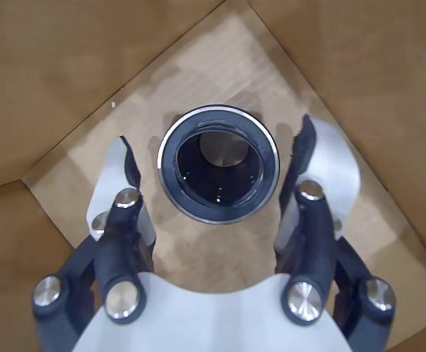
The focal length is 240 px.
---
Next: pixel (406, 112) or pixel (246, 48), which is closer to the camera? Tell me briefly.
Pixel (406, 112) is closer to the camera.
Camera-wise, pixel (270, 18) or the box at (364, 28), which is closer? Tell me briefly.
Closer: the box at (364, 28)
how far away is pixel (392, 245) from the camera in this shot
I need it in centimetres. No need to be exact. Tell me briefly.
About 17 centimetres.
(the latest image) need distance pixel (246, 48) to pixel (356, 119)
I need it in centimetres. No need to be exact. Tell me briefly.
I'd say 8 centimetres.
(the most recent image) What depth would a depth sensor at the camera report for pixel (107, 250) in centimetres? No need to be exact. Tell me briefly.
The depth is 8 centimetres.
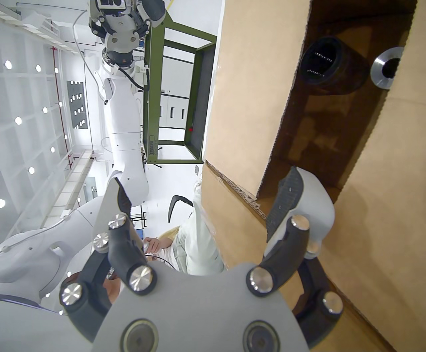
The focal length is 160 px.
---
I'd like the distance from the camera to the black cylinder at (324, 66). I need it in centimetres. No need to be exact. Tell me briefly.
Depth: 17 centimetres.
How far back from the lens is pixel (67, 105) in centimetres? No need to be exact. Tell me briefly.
544 centimetres from the camera.
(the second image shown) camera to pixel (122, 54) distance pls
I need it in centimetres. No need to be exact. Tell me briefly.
Its depth is about 34 centimetres.
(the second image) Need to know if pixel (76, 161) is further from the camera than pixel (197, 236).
yes
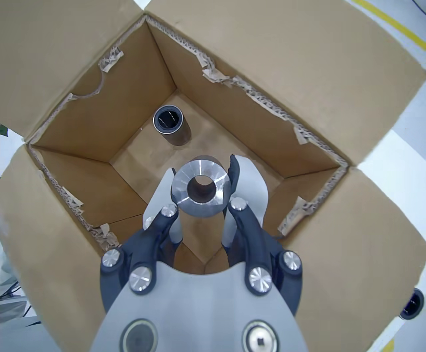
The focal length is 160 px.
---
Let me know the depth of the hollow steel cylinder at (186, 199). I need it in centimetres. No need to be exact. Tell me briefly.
10 centimetres or so.
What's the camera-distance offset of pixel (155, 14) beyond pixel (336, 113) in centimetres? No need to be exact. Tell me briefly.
About 4 centimetres further away.
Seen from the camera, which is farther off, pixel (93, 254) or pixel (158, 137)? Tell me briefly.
Pixel (158, 137) lies farther out.
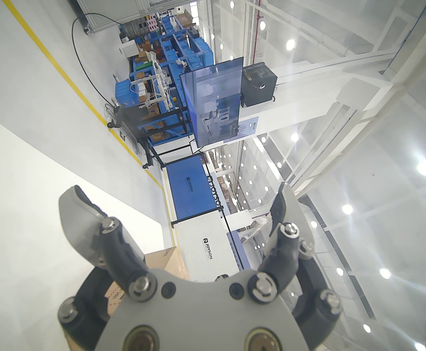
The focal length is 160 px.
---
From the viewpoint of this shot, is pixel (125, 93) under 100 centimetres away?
no
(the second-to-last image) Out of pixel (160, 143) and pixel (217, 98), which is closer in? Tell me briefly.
I'd say pixel (217, 98).
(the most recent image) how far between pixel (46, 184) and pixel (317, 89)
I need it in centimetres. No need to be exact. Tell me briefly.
That's roughly 466 centimetres.
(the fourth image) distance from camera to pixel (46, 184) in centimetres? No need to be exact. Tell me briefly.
I'd say 31 centimetres.
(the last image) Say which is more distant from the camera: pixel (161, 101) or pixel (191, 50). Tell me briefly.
The more distant is pixel (191, 50).
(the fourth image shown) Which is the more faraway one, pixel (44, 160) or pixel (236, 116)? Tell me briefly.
Looks like pixel (236, 116).
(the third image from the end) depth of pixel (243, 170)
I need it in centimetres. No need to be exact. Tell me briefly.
Maybe 18 centimetres.
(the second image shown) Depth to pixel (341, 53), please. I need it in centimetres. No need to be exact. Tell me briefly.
About 14 centimetres.
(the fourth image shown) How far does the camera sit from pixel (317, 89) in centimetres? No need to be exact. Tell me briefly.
339 centimetres.
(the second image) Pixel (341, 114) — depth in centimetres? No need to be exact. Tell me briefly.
20 centimetres, roughly.
